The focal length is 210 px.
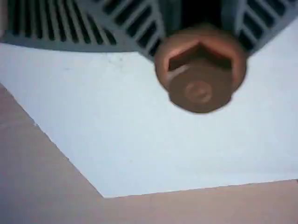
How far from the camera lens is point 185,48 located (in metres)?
0.06
